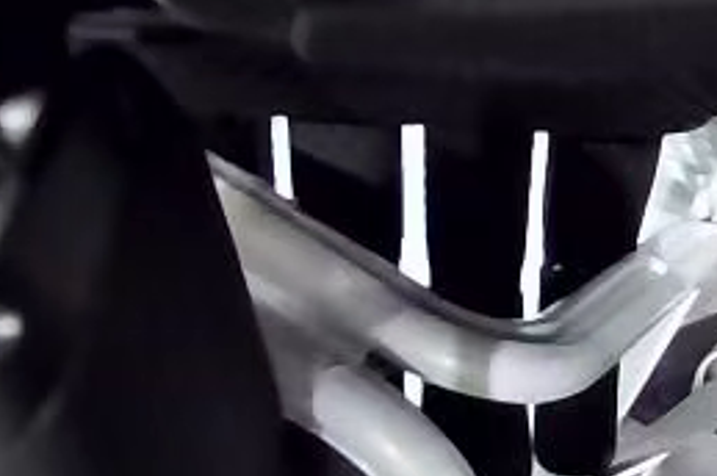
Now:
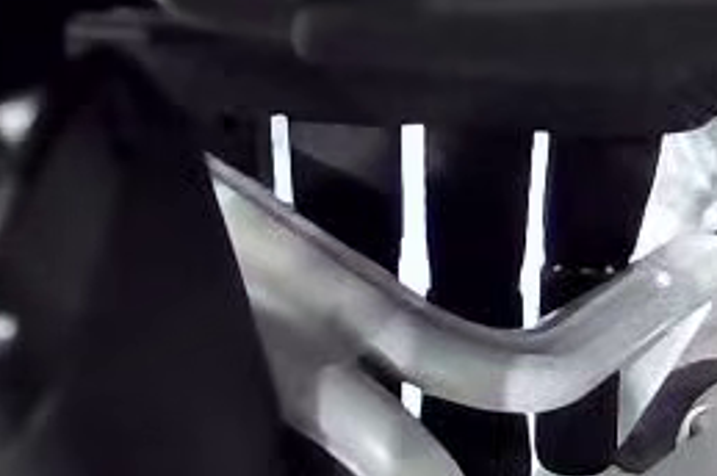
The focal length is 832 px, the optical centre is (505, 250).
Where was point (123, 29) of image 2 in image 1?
on the gripper
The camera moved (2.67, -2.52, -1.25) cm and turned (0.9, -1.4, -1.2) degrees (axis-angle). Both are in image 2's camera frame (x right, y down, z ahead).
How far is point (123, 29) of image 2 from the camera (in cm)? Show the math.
Match in image 1: it moves with the camera, so can't triangulate
Depth: about 5.2 cm
